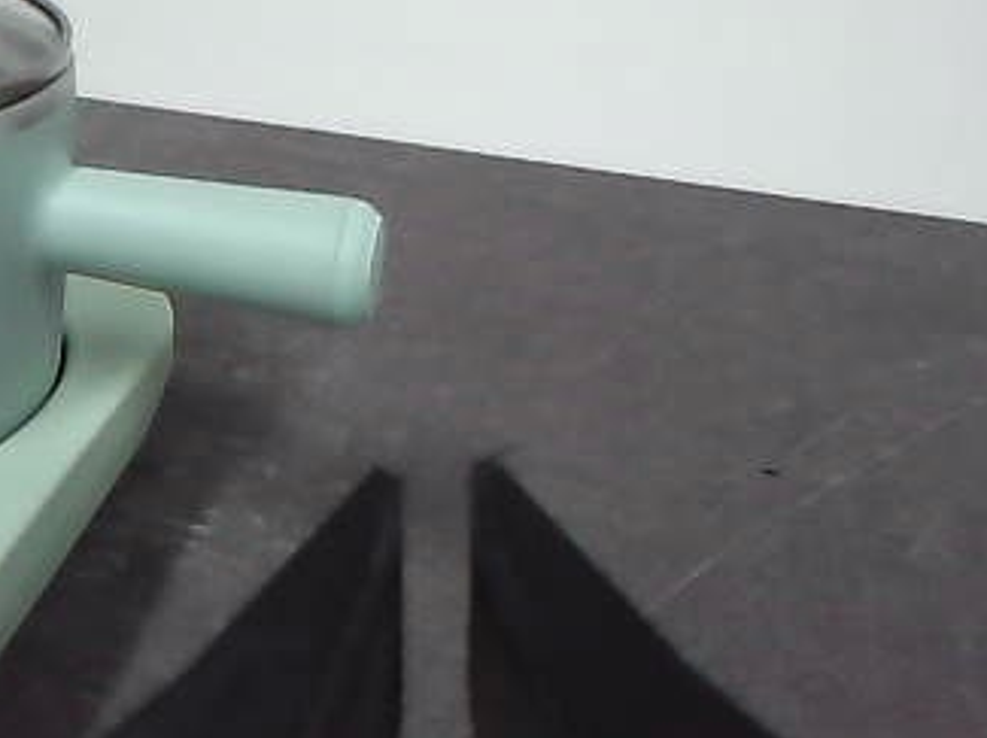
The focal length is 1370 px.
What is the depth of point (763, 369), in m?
0.541
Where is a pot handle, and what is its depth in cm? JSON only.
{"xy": [262, 247], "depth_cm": 32.2}
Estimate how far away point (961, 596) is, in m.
0.411
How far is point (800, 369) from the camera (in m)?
0.544
